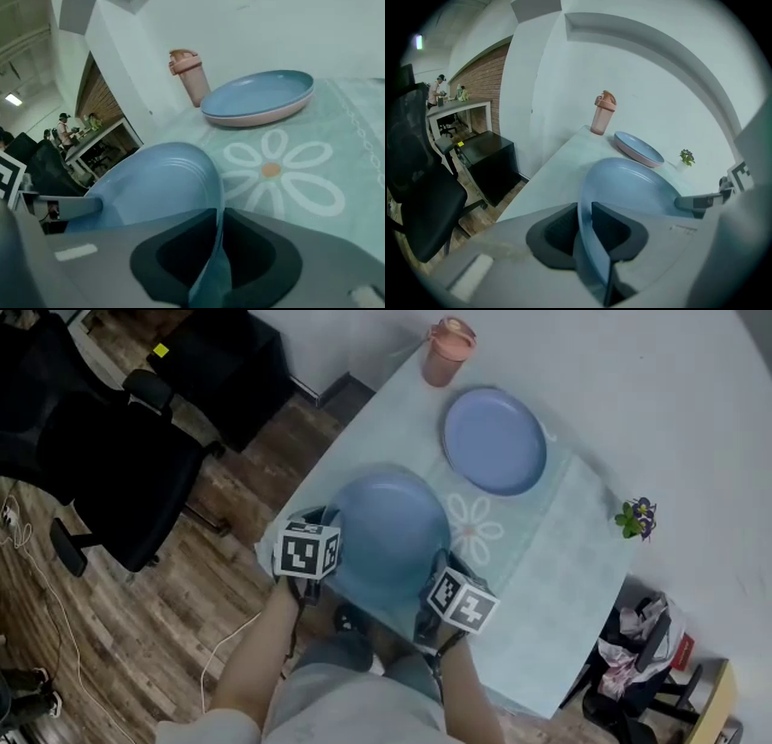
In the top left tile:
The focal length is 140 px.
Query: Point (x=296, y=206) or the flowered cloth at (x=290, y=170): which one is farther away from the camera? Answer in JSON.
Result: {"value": "flowered cloth at (x=290, y=170)"}
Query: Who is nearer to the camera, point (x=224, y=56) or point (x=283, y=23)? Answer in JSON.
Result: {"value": "point (x=283, y=23)"}
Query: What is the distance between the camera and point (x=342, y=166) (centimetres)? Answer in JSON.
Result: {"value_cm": 8.6}
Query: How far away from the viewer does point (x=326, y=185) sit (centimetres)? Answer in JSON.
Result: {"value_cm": 8.8}
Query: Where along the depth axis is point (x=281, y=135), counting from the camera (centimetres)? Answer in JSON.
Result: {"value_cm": 16.4}
